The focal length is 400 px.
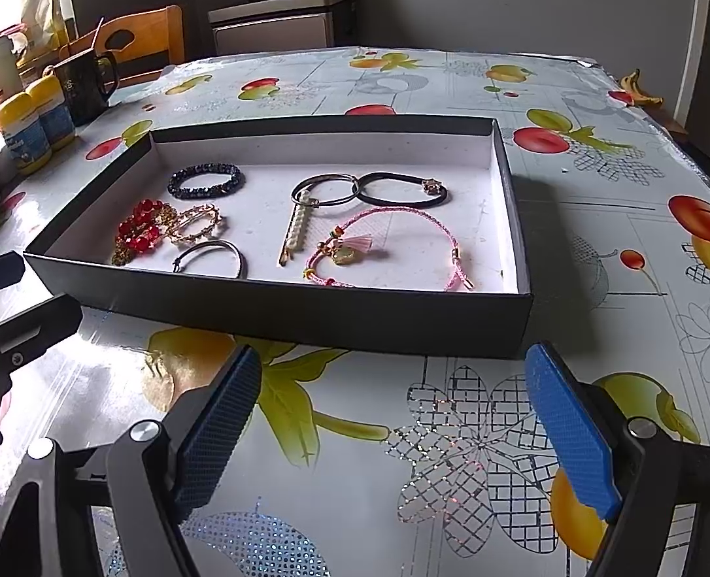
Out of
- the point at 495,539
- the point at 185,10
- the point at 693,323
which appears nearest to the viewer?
the point at 495,539

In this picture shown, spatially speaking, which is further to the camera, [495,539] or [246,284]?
[246,284]

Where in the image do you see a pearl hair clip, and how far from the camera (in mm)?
[295, 234], 237 mm

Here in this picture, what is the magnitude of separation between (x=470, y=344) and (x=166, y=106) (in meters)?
0.537

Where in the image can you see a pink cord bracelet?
(388, 248)

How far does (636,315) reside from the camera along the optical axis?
171 mm

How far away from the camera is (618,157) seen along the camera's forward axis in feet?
0.921

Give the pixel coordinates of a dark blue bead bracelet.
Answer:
[205, 180]

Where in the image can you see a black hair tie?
(400, 191)

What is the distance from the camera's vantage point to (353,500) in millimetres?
134

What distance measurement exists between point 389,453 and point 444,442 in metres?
0.022

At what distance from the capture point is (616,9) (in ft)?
3.020

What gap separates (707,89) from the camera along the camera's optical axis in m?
1.168

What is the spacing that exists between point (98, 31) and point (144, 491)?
0.756 metres

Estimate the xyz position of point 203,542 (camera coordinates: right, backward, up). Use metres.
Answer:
(-0.059, -0.124, -0.098)

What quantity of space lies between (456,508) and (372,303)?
84 millimetres

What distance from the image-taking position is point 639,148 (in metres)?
0.293

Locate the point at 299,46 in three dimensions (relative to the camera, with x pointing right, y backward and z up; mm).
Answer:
(-176, -1008, 693)

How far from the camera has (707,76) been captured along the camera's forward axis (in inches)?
44.03

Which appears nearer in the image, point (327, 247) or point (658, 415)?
point (658, 415)

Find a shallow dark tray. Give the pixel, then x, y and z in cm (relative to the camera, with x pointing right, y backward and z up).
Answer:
(289, 319), at (-2.8, -17.1, -1.4)

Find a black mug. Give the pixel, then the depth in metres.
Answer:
(84, 85), 0.485 metres

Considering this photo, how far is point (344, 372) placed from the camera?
0.574 feet
